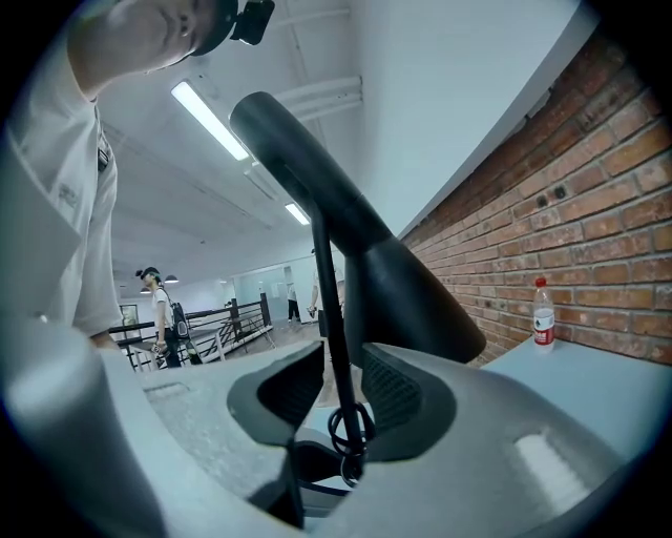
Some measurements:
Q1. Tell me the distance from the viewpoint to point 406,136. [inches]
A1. Around 28.3 in

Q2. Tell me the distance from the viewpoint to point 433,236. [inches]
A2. Around 40.8 in

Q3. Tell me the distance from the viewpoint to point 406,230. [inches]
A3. Around 50.2 in

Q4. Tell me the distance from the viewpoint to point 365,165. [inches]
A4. Around 72.4 in

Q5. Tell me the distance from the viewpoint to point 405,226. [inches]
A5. Around 45.9 in

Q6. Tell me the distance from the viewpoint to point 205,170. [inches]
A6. Around 79.1 in

